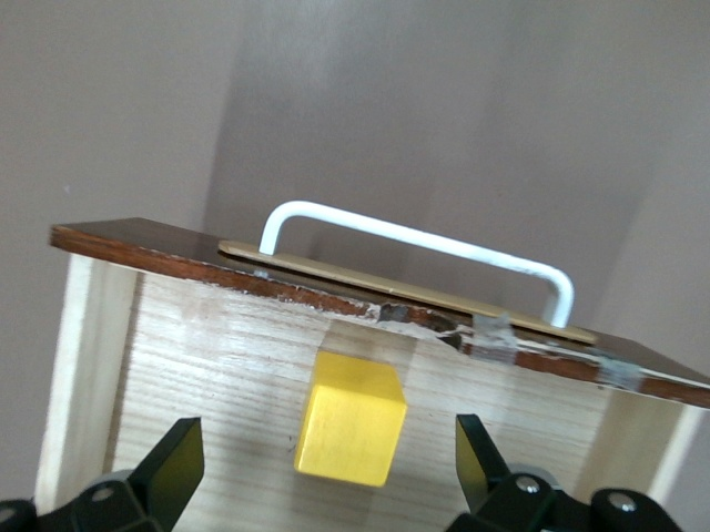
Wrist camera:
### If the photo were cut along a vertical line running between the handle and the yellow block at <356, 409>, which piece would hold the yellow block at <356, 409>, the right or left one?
left

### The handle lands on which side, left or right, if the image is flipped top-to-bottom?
right

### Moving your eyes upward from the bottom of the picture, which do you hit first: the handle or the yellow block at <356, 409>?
the yellow block

